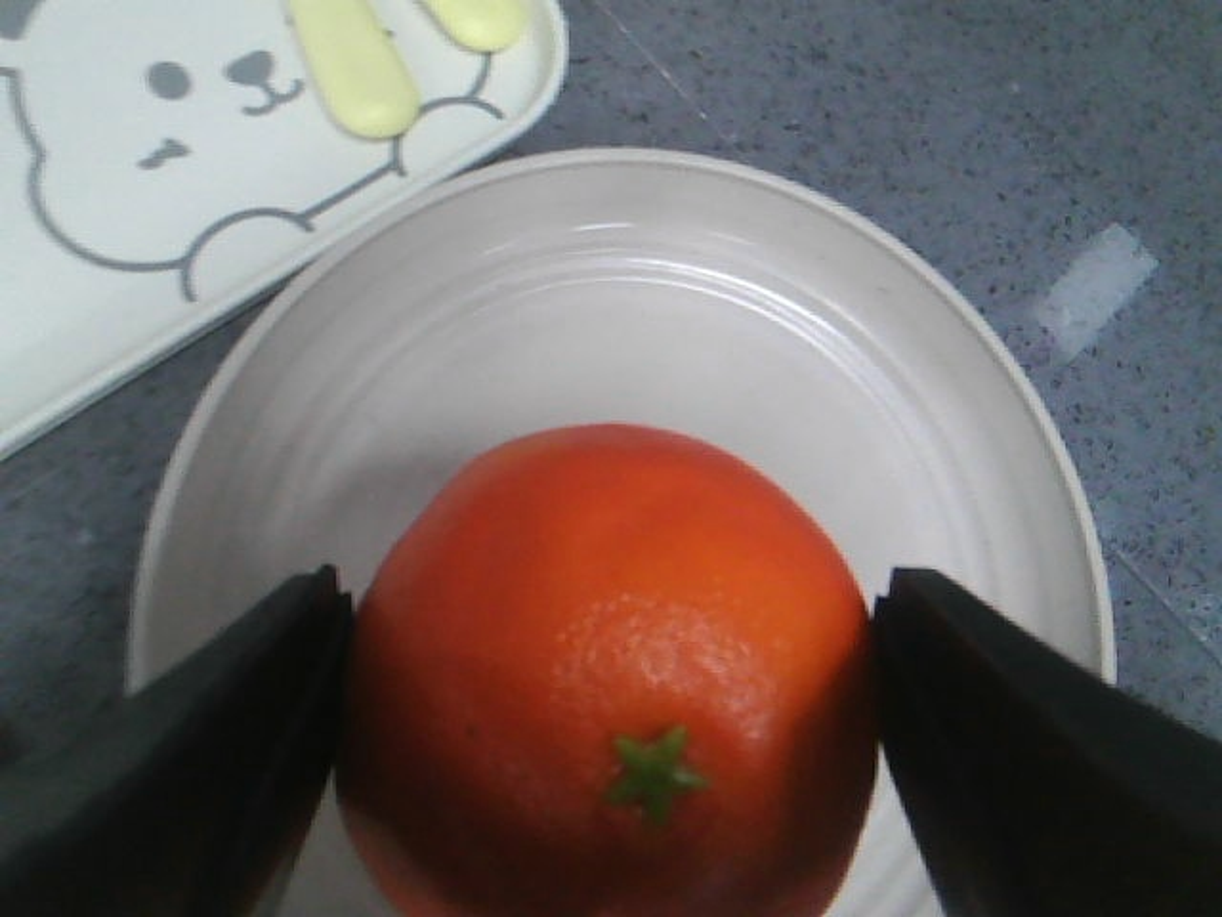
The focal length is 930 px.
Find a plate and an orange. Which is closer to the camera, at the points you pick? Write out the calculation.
Plate: at (701, 297), depth: about 23.1 cm
Orange: at (613, 711), depth: about 9.0 cm
Comparison: 9.0 < 23.1
Answer: orange
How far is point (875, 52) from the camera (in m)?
0.276
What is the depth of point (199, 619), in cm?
17.8
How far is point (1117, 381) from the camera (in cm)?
26.2
